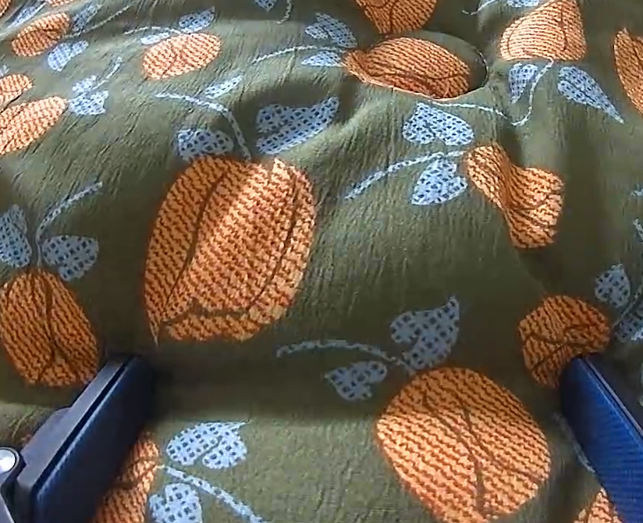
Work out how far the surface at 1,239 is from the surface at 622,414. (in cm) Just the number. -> 14.2
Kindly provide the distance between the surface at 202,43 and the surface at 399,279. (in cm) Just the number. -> 10.1
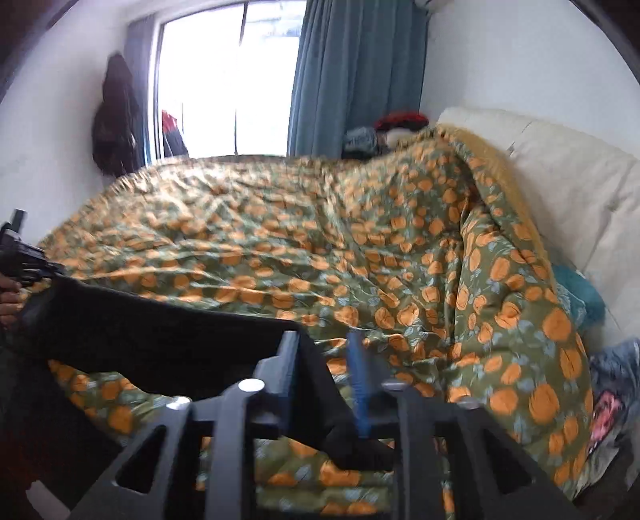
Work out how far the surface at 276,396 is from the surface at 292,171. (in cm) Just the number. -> 129.9
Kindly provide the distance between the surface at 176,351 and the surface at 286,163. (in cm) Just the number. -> 143.8
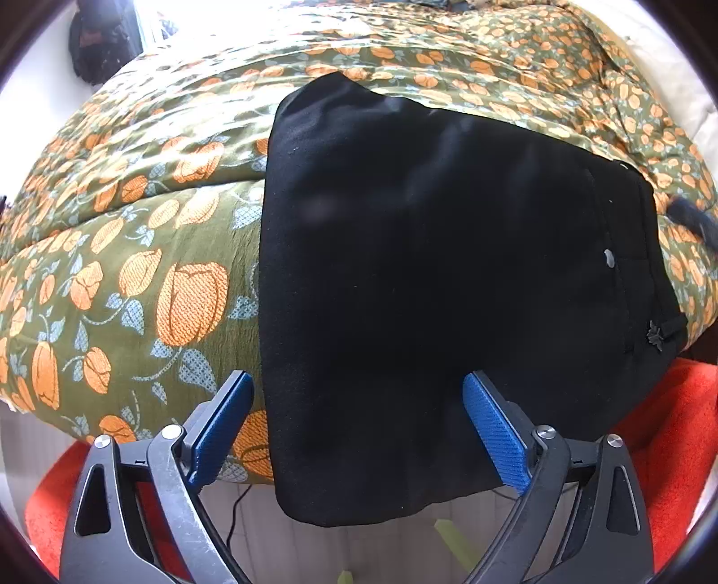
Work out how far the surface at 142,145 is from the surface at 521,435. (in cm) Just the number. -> 40.6
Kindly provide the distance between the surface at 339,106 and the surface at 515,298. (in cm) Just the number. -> 16.0
